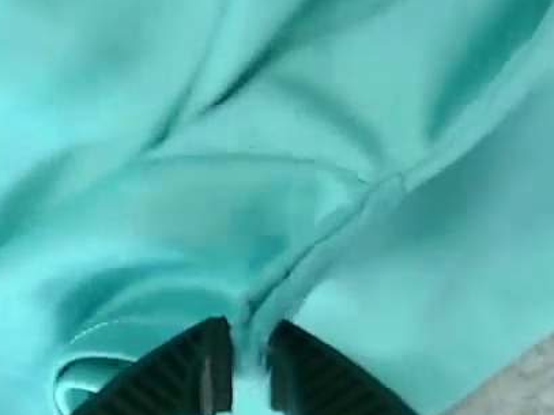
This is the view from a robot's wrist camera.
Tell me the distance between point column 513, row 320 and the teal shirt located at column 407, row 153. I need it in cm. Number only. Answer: 6
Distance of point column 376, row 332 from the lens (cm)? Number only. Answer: 17
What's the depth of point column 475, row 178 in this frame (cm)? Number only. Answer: 15
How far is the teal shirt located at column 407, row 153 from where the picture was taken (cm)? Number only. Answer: 14
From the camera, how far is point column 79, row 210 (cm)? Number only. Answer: 13
